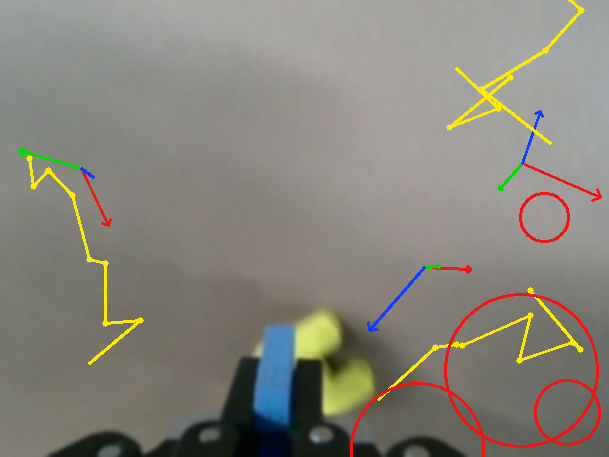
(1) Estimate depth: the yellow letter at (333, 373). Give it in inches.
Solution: 7.5
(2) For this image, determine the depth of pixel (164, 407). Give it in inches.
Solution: 8.1
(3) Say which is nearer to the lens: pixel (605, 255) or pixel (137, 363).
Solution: pixel (605, 255)
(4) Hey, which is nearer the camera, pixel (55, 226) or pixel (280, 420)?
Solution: pixel (280, 420)
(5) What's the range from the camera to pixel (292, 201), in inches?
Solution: 7.2
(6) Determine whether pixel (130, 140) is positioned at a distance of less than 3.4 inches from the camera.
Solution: no
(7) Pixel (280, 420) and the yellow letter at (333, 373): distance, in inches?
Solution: 2.5
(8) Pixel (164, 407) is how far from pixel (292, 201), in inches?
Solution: 3.5
